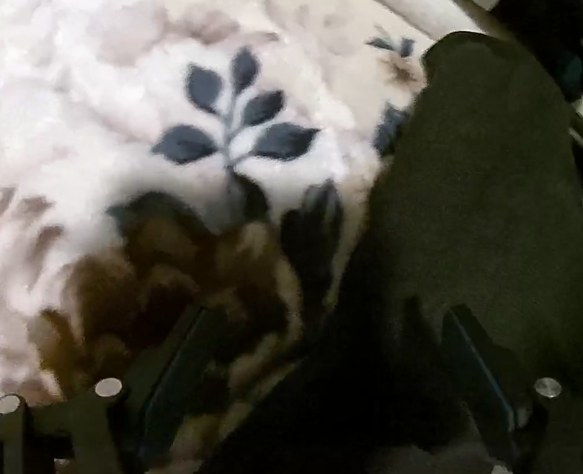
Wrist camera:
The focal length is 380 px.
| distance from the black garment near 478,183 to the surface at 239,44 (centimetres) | 13.0 |
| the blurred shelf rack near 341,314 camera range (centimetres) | Can't see any blurred shelf rack. |
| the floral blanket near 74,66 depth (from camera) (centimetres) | 13.2 |
